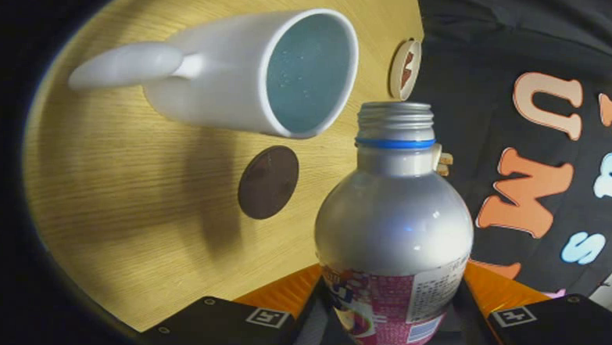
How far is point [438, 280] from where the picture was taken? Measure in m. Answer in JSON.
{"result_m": 0.081}
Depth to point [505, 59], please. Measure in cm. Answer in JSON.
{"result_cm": 65.2}
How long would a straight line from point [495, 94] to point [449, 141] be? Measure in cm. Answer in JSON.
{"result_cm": 28.9}
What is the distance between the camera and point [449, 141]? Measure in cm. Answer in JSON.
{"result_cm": 77.4}
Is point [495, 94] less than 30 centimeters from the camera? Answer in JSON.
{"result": false}
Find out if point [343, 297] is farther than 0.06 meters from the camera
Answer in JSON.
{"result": true}
